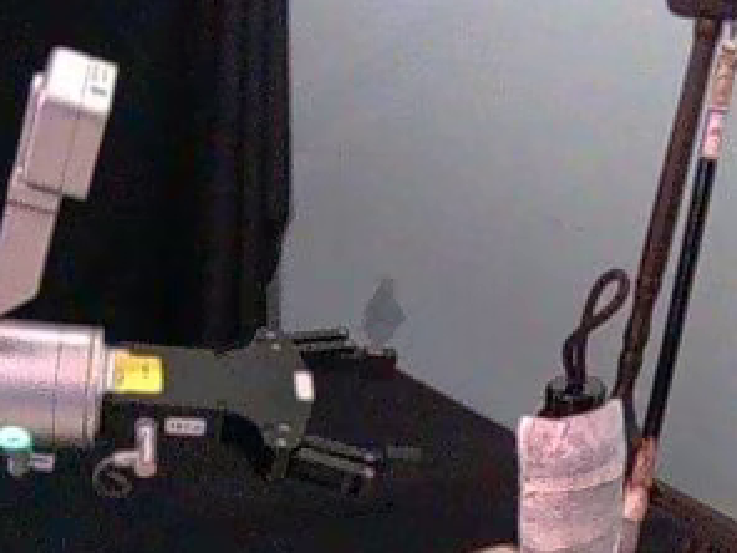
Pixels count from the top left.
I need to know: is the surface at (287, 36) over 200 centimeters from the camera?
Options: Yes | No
No
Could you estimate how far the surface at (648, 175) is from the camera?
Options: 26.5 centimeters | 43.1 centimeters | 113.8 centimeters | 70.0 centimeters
70.0 centimeters
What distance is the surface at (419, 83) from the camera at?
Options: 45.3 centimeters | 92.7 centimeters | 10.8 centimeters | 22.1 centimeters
92.7 centimeters
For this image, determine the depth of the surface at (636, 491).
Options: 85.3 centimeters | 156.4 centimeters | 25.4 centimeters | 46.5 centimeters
46.5 centimeters
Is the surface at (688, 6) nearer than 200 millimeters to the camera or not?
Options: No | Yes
No
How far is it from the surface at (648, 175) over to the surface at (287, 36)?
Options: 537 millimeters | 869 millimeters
537 millimeters
